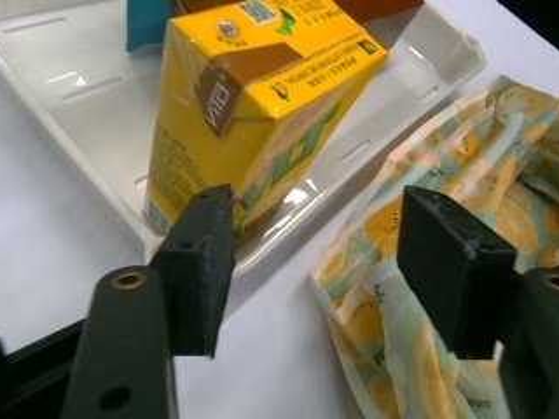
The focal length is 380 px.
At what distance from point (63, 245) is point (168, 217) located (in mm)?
51

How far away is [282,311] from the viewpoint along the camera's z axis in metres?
0.190

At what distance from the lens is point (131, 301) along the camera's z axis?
64 mm

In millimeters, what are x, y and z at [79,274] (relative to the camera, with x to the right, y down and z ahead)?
(-88, 29, 166)

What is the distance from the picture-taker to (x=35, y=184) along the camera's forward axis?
17.7 cm

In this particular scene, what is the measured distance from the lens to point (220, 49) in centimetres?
10.2

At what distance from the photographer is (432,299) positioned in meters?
0.087

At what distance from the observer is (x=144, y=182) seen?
19.6 cm

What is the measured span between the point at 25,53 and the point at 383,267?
0.218 m

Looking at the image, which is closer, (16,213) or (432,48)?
(16,213)

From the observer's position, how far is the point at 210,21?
0.106 m

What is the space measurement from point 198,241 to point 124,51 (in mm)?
200

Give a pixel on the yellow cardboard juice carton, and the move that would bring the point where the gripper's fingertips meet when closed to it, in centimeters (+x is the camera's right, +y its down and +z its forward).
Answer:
(259,105), offset (-1.5, -2.9, -1.3)

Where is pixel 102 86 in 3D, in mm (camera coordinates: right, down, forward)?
(-100, -70, 213)

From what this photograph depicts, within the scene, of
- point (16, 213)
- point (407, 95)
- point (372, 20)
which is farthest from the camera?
point (407, 95)

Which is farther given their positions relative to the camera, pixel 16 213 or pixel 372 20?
pixel 372 20

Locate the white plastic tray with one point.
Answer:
(41, 105)

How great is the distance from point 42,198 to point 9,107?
5.5cm

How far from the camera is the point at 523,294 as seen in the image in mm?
68
